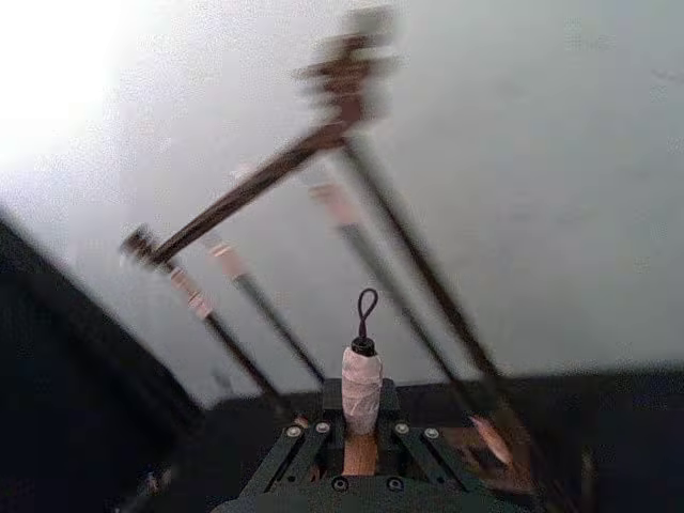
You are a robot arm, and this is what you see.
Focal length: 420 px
[INFO] the spot at (61, 459) or the spot at (640, 106) in front: spot at (640, 106)
[INFO] the spot at (400, 203) z-depth (centimeters): 41.7
[INFO] depth at the spot at (158, 87) (centimeters): 47.9
[INFO] the spot at (642, 19) depth estimate (centimeters): 25.3
